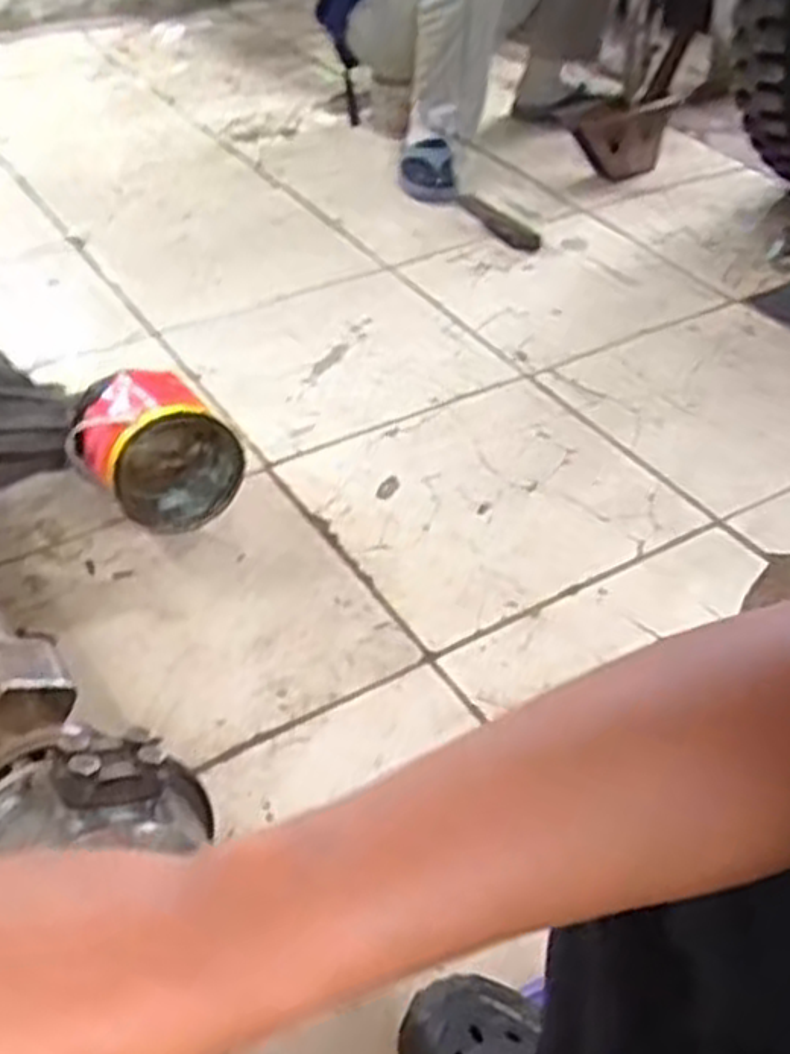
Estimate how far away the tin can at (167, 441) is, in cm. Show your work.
Edge pixels: (91, 385), (220, 515)
Actual span: about 22.0 cm
Span in pixels = sqrt((220 - 91)^2 + (515 - 385)^2) = 183 px
Focal length: about 1080 px
Depth = focal length * actual span / span in pixels = 1080 * 22.0 / 183 = 129.8 cm
